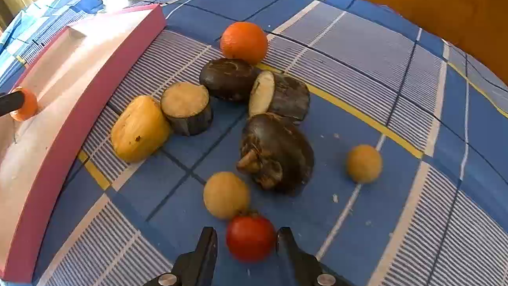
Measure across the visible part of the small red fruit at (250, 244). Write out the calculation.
Real span ≈ 2.5 cm
Opposite edges: (249, 215), (252, 263)
Apparent span = √((252 − 249)² + (263 − 215)²) = 48 px
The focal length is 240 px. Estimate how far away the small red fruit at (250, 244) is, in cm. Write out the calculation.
Distance from the camera = focal length × real span ÷ apparent span = 240 × 2.5 ÷ 48 = 12.5 cm
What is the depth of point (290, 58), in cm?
19.8
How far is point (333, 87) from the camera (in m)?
0.18
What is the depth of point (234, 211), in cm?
12.9
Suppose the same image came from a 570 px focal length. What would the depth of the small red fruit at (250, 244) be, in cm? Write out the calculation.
Distance from the camera = focal length × real span ÷ apparent span = 570 × 2.5 ÷ 48 = 29.7 cm
